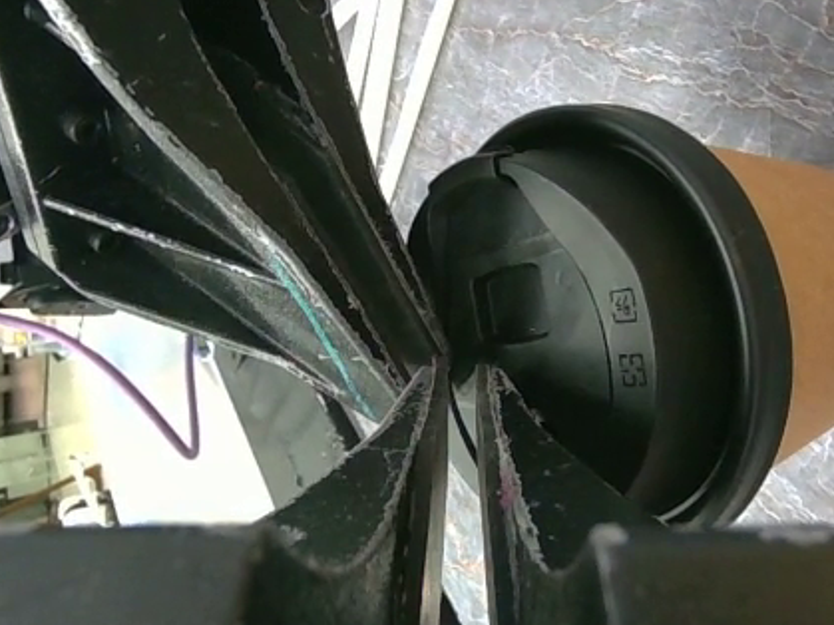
Give me a length estimate for the snap-on black lid at pixel (x=598, y=261). About 7.4 cm.
Edge to edge, how wide is the snap-on black lid at pixel (x=598, y=261)? About 5.2 cm.
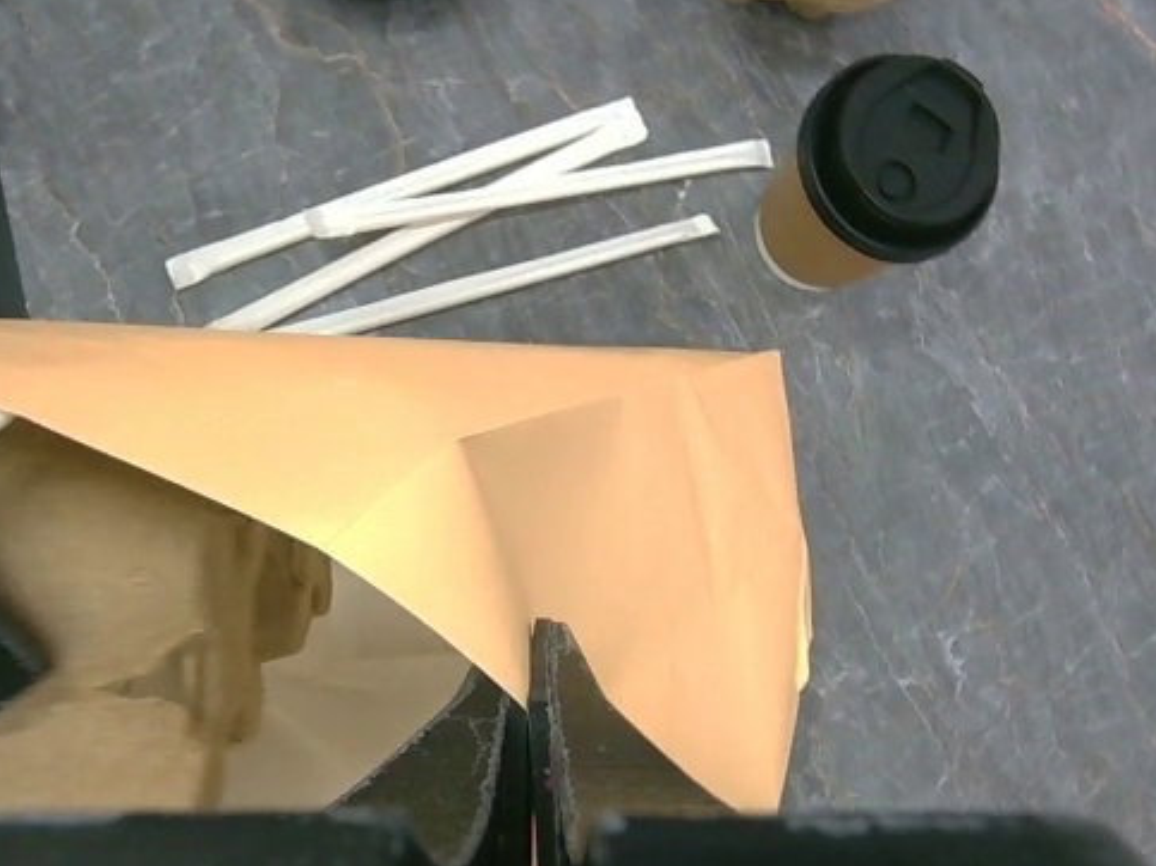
Edge to edge, how wide is the black lid at pixel (x=901, y=132)? About 8.3 cm.
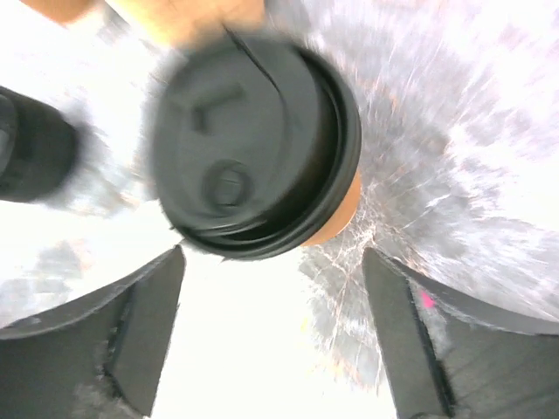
Edge to edge, how wide is the cup at pixel (x=257, y=143)? About 7.8 cm.
